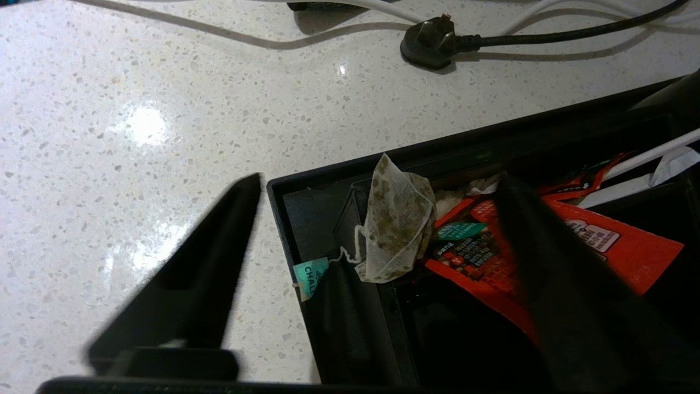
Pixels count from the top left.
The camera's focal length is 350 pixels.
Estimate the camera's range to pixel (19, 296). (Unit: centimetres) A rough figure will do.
Depth: 19 cm.
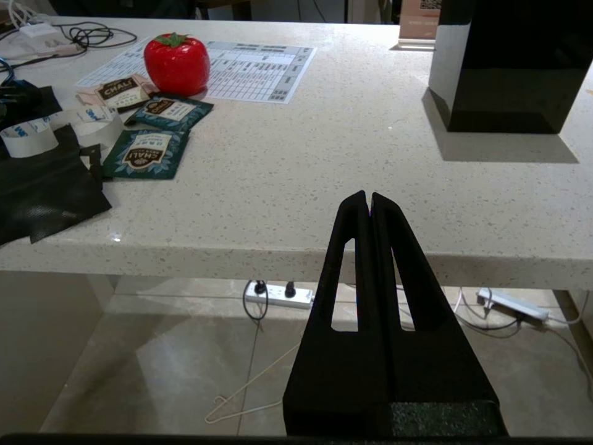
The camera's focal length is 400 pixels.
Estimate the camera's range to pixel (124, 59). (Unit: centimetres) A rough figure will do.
Depth: 66 cm.
